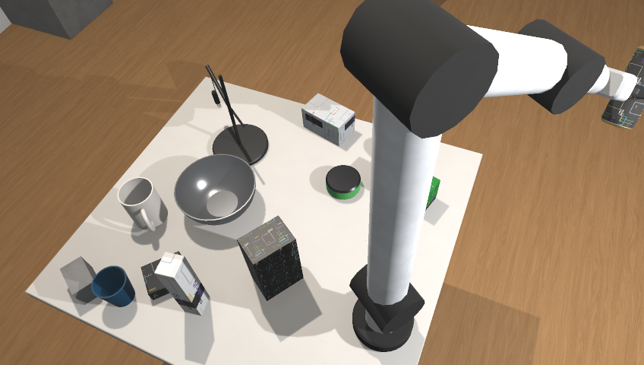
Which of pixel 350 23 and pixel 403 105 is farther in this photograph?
pixel 350 23

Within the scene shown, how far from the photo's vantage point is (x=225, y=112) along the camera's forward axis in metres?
1.323

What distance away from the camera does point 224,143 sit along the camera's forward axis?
1.237m

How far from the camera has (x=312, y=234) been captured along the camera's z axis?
1076mm

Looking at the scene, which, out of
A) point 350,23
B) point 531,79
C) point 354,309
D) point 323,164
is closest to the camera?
point 350,23

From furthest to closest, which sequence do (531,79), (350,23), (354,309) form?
1. (354,309)
2. (531,79)
3. (350,23)

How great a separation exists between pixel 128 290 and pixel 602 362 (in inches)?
59.12

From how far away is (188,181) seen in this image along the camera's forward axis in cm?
112.3

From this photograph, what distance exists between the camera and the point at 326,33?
8.730 ft

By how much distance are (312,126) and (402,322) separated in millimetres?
601

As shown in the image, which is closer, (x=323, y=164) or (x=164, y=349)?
(x=164, y=349)

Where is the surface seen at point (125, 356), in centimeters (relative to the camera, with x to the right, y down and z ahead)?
(-69.2, 61.1, 164.1)

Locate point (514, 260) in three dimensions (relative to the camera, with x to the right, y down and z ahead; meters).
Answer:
(0.735, 0.297, 1.778)

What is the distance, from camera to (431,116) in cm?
38.5

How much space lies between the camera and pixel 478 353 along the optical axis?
1.585m

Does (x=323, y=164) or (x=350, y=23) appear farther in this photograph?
(x=323, y=164)

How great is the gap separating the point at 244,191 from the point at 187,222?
0.503 ft

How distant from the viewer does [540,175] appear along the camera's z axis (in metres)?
2.004

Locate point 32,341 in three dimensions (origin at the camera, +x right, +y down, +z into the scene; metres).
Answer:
(-1.052, 0.575, 1.690)

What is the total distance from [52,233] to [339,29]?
1.799 meters

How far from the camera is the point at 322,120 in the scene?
1193mm

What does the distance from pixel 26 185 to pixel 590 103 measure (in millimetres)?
2665

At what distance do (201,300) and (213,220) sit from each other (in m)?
0.171
